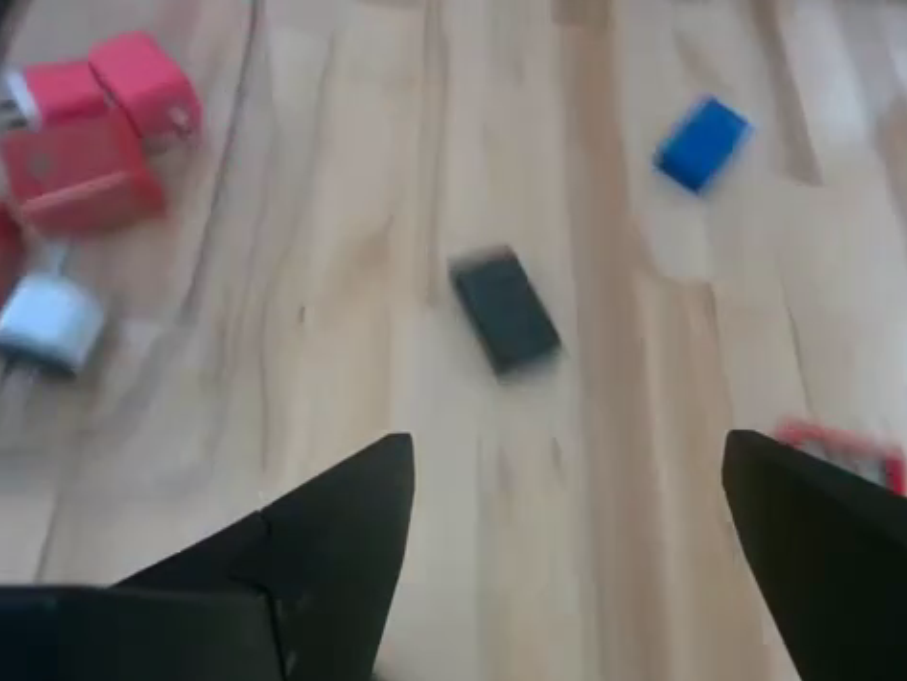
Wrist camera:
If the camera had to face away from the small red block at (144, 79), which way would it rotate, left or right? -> right
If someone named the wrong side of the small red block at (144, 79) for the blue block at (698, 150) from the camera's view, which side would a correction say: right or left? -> right
